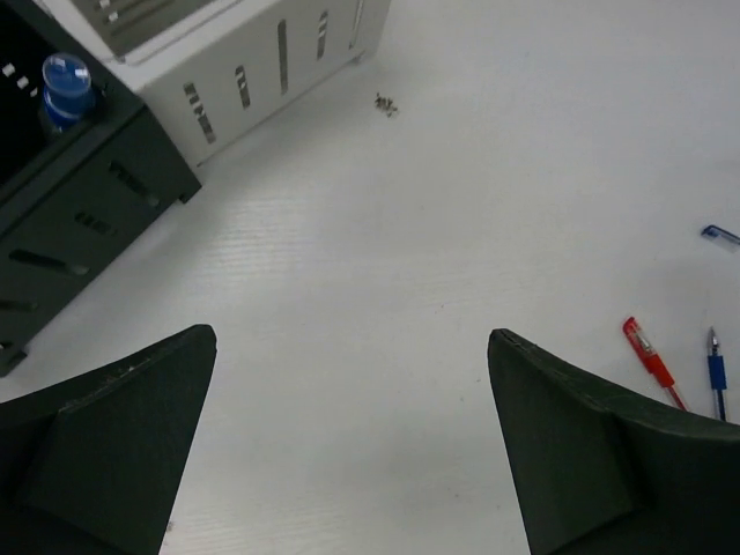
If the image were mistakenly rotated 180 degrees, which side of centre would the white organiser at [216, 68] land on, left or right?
right
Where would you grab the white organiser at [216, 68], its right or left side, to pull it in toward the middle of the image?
right
